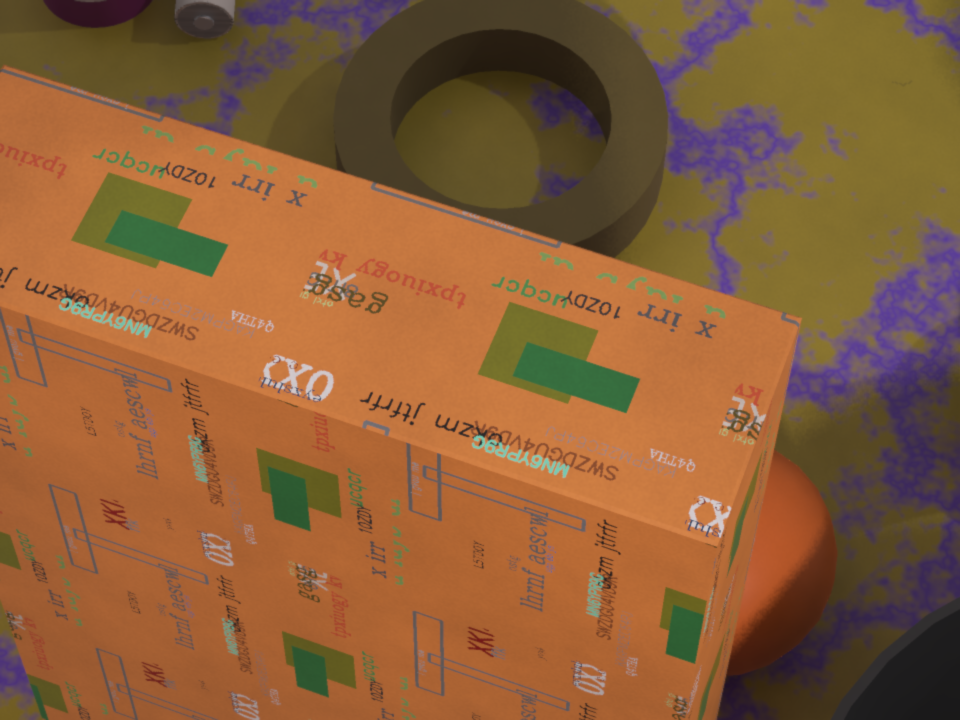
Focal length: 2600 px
Operator: Going by depth from the camera, is point (241,324) the nearer one relative to point (118,31)?
Robot: yes
Operator: Of point (207,633) and point (586,198), is the latter farther from the camera?
Robot: yes
Operator: Check: point (474,235) nearer than 26 centimeters to camera?
Robot: no
Operator: Tell me how far into the scene point (576,87) sits, measured from the camera. Answer in cm.
Robot: 92.1
Operator: How far from the camera would you say point (435,5) is (cm)?
Robot: 91.7
Operator: So how far is point (474,235) from point (576,87) (cm)?
Robot: 36.4
